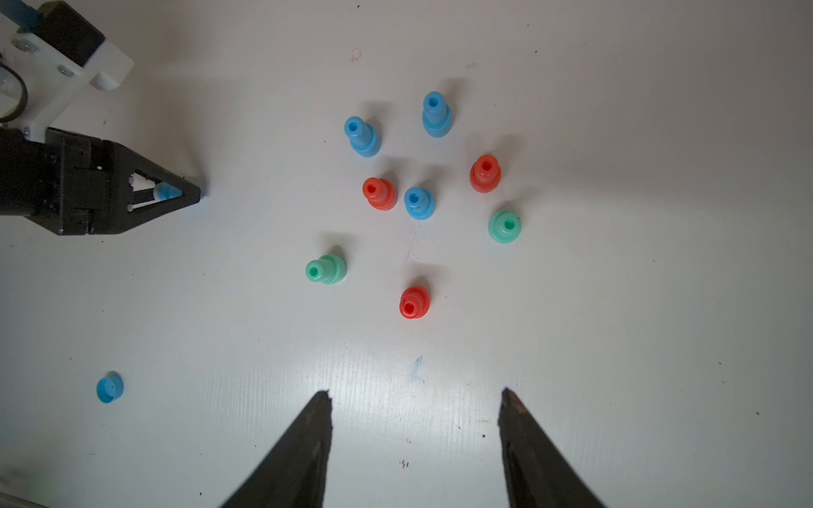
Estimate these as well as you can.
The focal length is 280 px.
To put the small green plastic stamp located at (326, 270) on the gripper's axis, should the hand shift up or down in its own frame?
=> down
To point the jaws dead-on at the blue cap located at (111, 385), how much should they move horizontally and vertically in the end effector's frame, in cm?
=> left: 33 / down: 17
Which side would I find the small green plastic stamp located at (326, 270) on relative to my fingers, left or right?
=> left
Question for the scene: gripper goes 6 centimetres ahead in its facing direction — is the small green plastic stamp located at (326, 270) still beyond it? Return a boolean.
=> True
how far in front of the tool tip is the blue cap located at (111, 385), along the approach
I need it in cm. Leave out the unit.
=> 15
